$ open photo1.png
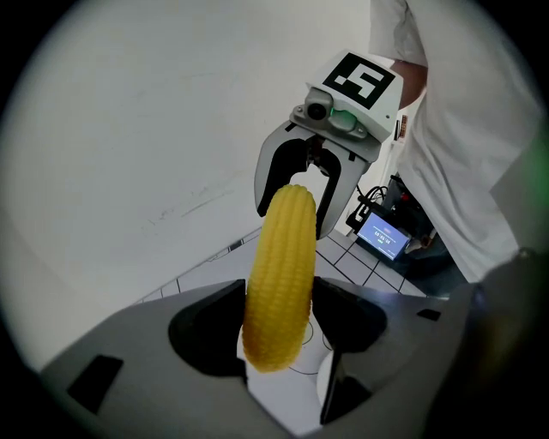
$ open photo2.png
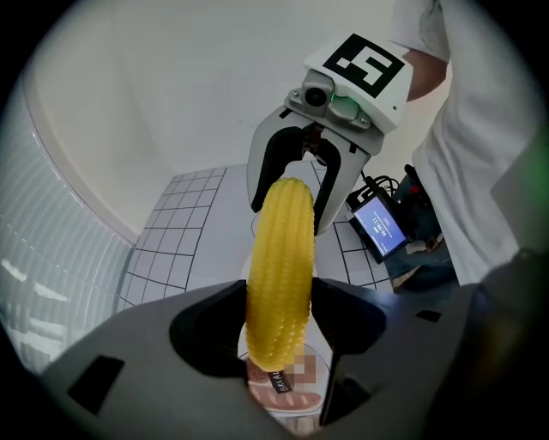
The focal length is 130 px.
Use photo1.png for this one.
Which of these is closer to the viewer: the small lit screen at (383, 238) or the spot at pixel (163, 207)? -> the spot at pixel (163, 207)
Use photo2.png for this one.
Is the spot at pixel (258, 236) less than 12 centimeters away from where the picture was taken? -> yes
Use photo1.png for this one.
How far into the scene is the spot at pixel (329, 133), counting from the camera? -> 11.2 centimeters
